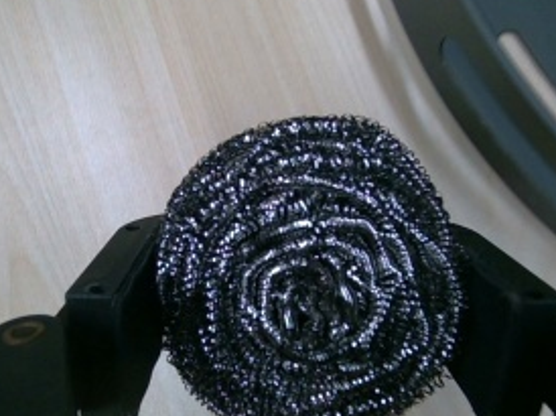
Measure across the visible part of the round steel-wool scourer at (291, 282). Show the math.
Real size ≈ 4.5 cm
Edge pixels: (162, 297), (454, 264)
Size in the image = √((454 - 162)² + (297 - 264)²) = 294 px
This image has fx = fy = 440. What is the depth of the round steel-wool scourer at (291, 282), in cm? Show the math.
Depth = focal length · real size / size in the image = 440 · 4.5 / 294 = 6.7 cm
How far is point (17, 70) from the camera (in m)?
0.171
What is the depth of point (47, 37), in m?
0.171
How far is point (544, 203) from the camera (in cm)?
14.7
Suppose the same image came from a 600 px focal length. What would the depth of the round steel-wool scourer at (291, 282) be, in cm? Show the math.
Depth = focal length · real size / size in the image = 600 · 4.5 / 294 = 9.2 cm
